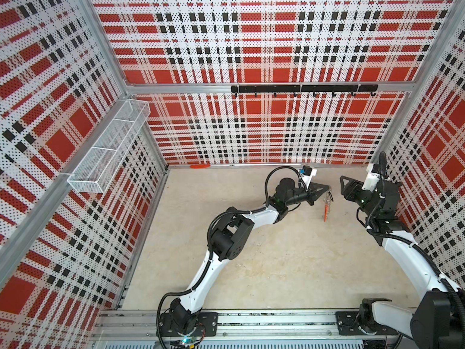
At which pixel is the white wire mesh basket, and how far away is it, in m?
(95, 172), 0.703 m
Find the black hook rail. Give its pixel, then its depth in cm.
(314, 89), 90.8 cm
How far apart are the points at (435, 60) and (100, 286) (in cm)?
147.7
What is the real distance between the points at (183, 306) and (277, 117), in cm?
86.7
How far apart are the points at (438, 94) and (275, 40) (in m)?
0.640
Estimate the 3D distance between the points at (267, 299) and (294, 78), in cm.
87.5
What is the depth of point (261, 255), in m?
0.913
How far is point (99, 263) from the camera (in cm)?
77.7
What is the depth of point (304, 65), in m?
0.875
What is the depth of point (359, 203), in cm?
71.0
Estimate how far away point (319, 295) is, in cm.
81.9
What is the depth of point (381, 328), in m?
0.683
